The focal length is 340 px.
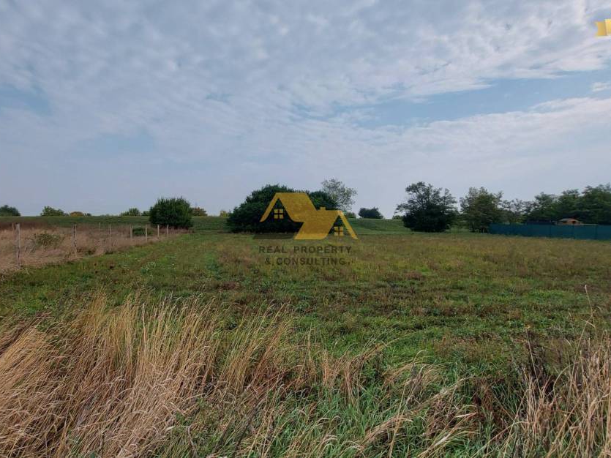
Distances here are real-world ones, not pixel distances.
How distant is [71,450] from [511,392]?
2858 millimetres

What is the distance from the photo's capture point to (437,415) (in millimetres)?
2201

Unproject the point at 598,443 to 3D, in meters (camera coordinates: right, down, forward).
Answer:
(1.66, 1.22, 1.92)

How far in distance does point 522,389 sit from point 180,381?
8.03 ft

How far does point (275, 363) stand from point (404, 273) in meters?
7.32

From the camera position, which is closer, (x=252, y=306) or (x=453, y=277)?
(x=252, y=306)

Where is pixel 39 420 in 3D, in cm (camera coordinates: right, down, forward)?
(-164, 118, 208)

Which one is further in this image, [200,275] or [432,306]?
[200,275]

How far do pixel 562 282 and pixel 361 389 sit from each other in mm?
8313

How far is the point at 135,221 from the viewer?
47320 millimetres

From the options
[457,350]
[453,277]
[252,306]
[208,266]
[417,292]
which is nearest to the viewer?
[457,350]

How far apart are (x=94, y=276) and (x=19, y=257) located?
9.15ft

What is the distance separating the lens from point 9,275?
812cm

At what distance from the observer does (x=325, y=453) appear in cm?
183

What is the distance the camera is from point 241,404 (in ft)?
7.20

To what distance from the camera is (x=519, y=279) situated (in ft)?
28.6

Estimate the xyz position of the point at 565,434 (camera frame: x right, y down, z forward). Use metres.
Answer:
(1.41, 1.12, 1.84)

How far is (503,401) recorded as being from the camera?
2.46 m

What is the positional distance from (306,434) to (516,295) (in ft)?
21.6

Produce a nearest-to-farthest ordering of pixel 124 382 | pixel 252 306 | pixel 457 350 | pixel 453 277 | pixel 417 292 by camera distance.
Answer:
pixel 124 382
pixel 457 350
pixel 252 306
pixel 417 292
pixel 453 277

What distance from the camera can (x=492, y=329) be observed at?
4.53 m

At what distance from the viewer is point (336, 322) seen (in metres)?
4.86

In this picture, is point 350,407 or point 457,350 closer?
point 350,407
